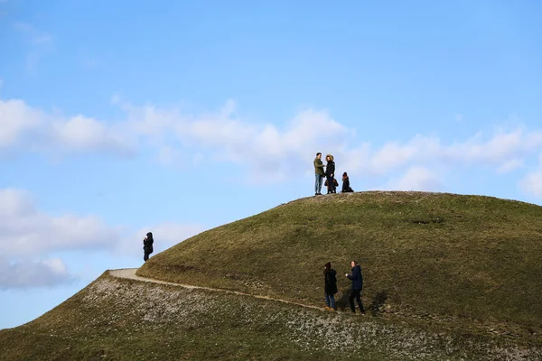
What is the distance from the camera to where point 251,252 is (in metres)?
49.8

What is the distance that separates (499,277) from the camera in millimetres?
42844

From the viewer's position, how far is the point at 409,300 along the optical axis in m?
40.9

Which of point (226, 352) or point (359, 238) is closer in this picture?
point (226, 352)

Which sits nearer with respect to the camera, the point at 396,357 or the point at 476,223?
the point at 396,357

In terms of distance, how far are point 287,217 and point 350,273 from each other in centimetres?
1178

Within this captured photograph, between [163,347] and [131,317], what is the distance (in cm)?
760

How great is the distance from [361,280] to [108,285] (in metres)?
22.2

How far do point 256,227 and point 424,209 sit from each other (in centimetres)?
1375

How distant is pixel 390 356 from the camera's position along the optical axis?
115 feet

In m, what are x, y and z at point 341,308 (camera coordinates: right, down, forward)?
(4.35, 7.94, 41.31)

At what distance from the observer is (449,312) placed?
39.7m

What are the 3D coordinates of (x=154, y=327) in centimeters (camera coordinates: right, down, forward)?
(-736, 931, 4219)

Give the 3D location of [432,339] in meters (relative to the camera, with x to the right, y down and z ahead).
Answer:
(8.99, 8.89, 37.06)

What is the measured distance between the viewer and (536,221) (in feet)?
175

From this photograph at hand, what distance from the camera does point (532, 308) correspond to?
1572 inches

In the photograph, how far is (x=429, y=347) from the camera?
36344mm

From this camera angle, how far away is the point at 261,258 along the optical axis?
48.5m

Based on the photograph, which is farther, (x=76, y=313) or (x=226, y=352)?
(x=76, y=313)

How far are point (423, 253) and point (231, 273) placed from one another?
13565 mm

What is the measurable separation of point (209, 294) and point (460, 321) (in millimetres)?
16371
